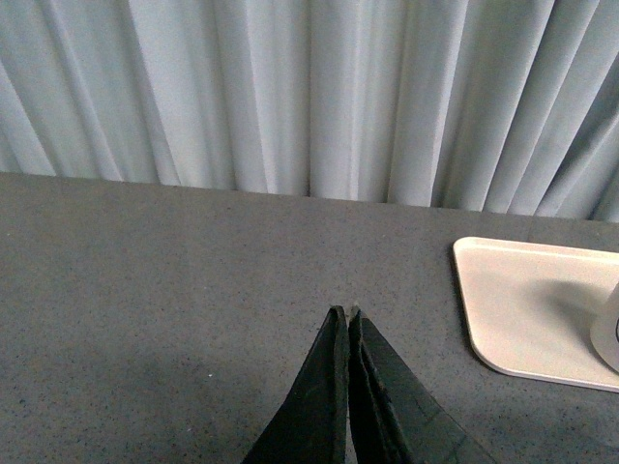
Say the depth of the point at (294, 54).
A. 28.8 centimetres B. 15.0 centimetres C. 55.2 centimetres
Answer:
C
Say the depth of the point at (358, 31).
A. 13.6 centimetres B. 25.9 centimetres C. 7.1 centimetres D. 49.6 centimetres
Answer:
D
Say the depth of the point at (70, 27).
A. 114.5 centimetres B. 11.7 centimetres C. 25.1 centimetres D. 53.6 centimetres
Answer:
D
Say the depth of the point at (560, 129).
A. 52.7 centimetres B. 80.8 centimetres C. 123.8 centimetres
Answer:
A
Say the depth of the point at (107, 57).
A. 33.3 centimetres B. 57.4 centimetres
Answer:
B
